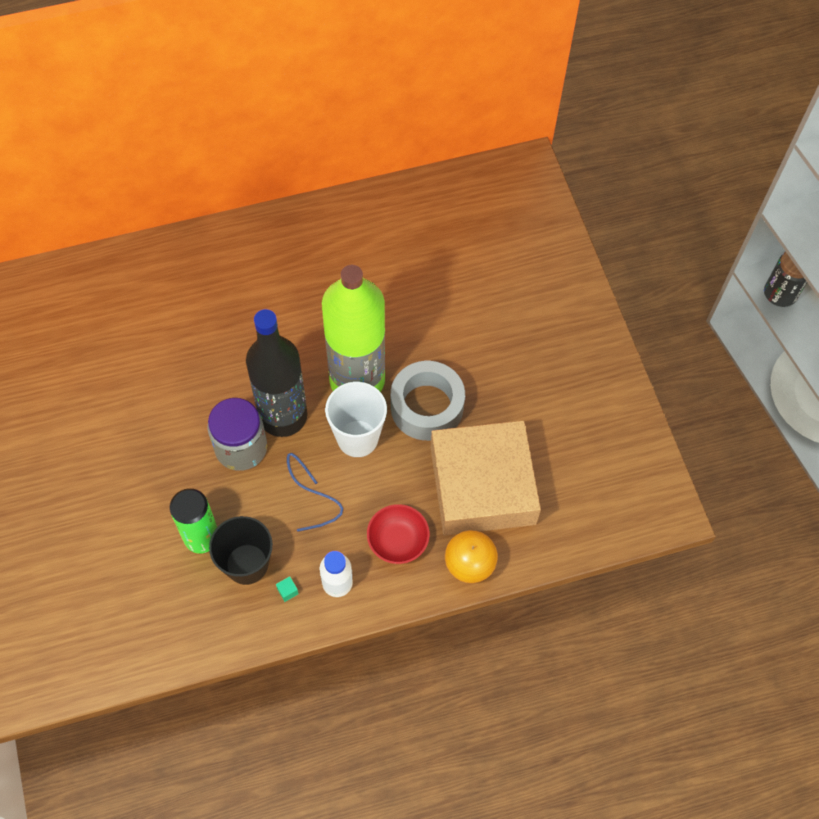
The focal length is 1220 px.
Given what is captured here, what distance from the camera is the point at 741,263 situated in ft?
8.173

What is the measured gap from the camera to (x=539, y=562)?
5.887 ft

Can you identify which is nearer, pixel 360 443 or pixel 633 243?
pixel 360 443

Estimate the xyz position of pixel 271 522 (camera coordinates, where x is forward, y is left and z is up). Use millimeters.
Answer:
(1814, 206, -169)

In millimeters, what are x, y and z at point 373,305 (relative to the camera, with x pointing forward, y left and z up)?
(1685, 49, 144)

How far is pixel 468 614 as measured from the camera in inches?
95.30

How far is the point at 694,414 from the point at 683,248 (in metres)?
0.423

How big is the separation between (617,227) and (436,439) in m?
1.201

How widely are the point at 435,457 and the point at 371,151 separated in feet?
1.823

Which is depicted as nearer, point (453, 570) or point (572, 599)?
point (453, 570)

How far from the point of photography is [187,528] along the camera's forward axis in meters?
1.691

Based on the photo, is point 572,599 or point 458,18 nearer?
point 458,18

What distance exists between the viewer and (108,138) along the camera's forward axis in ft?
5.945

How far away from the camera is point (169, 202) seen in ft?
6.528

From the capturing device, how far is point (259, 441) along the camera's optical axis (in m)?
1.796

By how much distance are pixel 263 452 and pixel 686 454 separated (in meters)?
1.095

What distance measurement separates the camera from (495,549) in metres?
1.749
